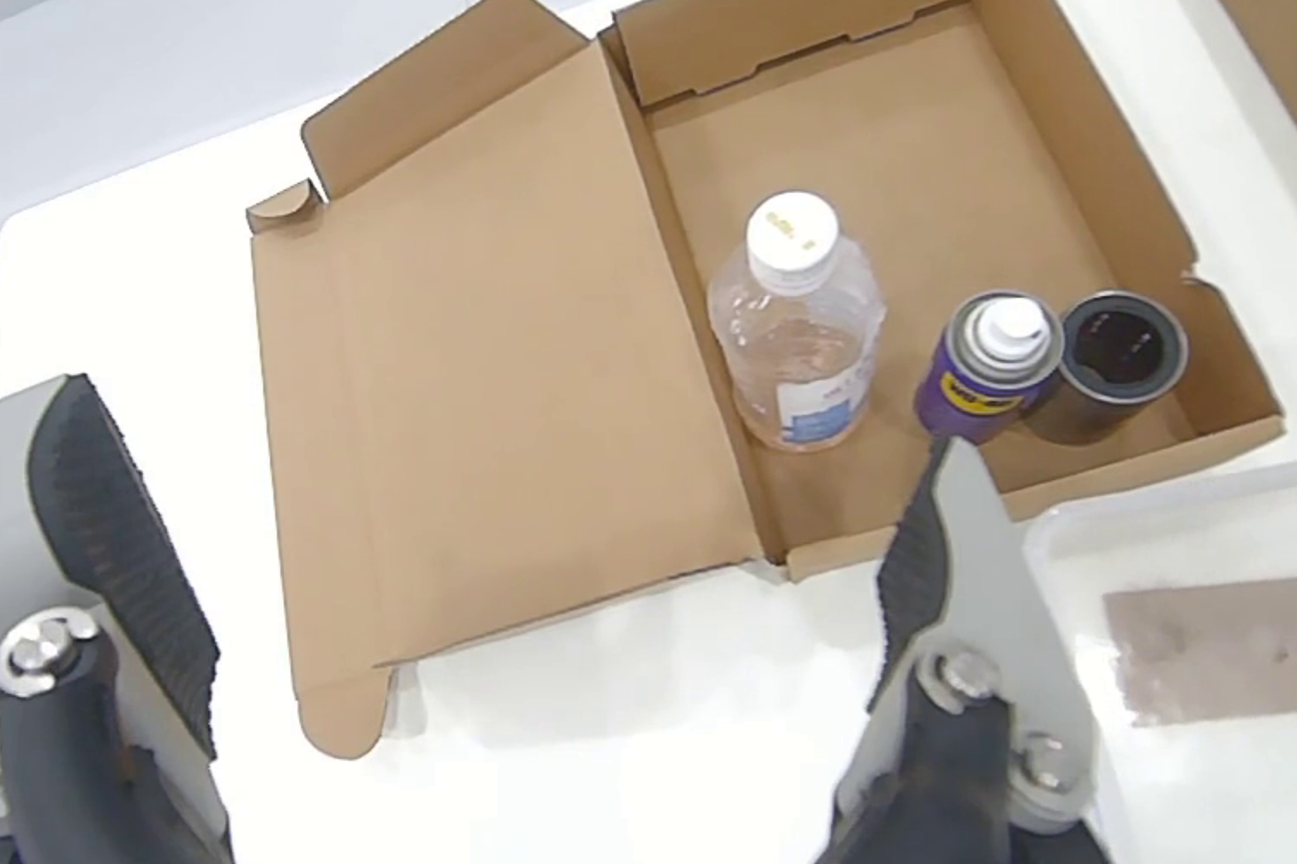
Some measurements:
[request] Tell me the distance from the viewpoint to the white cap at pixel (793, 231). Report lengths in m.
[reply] Close to 0.274 m.
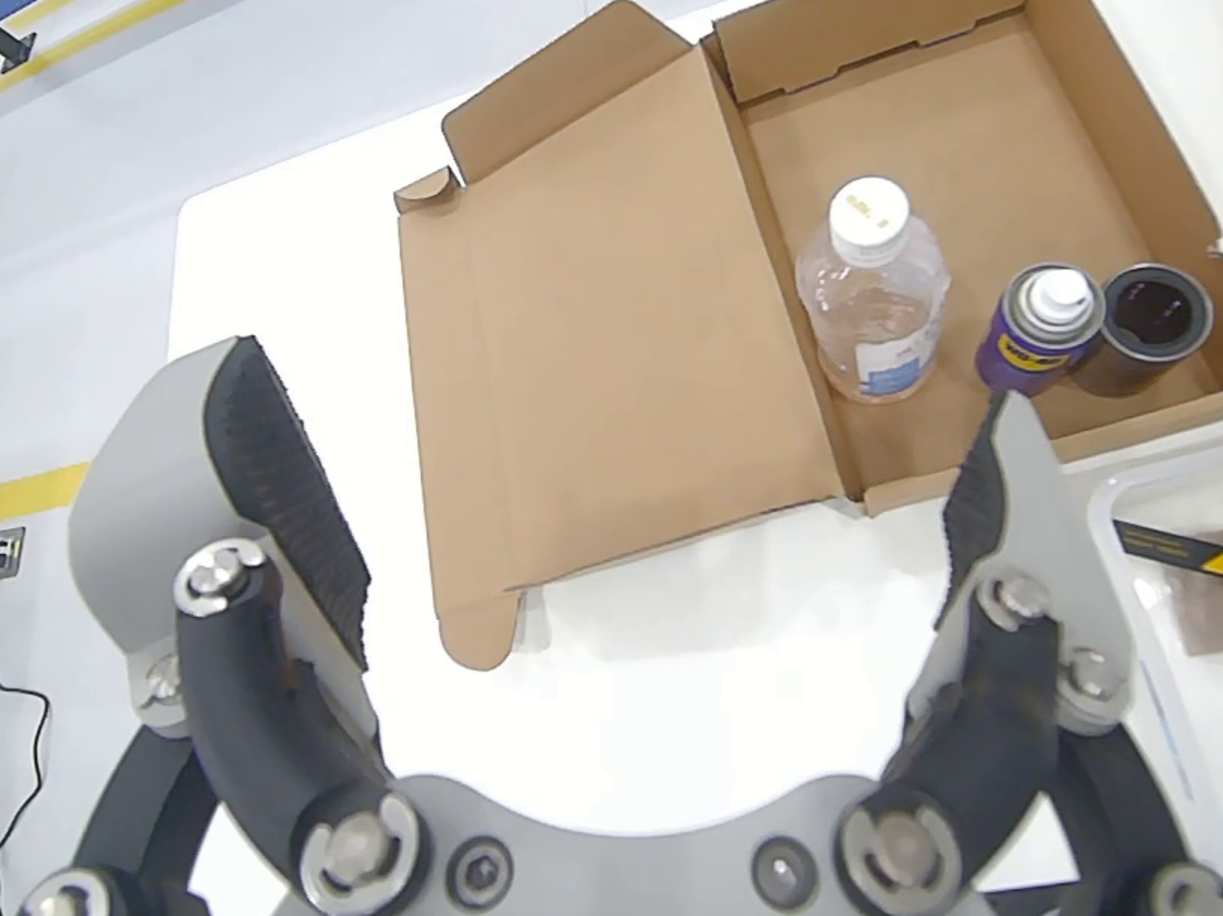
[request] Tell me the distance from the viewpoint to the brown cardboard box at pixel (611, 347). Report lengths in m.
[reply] Close to 0.448 m.
